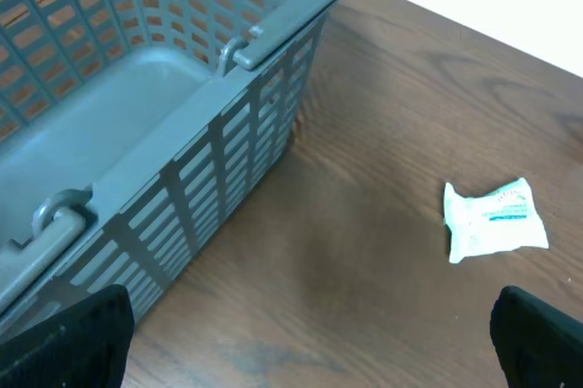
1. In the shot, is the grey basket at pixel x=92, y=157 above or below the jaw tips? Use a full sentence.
In the shot, the grey basket at pixel x=92, y=157 is above the jaw tips.
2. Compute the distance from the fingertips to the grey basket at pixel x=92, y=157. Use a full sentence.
The grey basket at pixel x=92, y=157 sits 41.0 centimetres from the gripper's fingertips.
